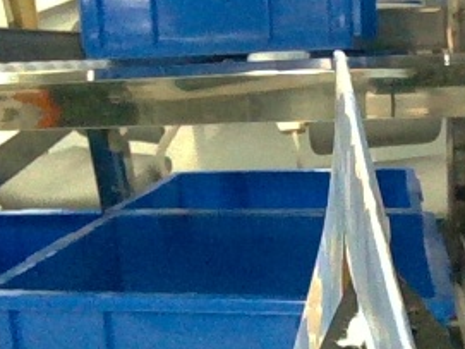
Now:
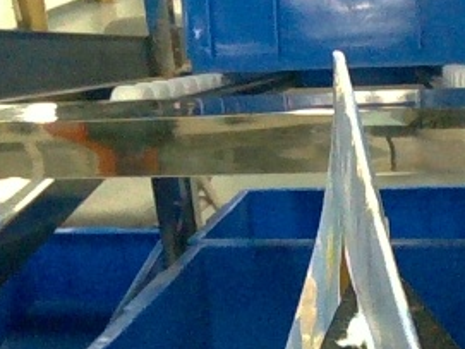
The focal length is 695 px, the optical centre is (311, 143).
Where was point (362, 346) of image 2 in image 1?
on the gripper
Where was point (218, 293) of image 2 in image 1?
[129, 255]
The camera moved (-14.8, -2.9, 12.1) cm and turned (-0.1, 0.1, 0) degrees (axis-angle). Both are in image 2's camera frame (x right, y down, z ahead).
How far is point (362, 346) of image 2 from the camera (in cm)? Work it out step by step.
Match in image 1: it moves with the camera, so can't triangulate
Depth: about 7.9 cm
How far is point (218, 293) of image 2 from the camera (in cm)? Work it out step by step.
Match in image 1: (129, 255)
Lens distortion: small
Without the rotation = (129, 255) rotated by (0.1, -0.1, 0) degrees = (128, 254)
Shift in x = 128 - 218 = -90 px
Pixels from centre = 128 - 311 = -183 px
Depth = (focal length * move right - pixels from centre * move ahead) / shift = (695 * (-14.8) - (-183) * 12.1) / (-90) = (-10286 - (-2214.3)) / (-90) = -8071.7 / (-90) = 89.7 cm
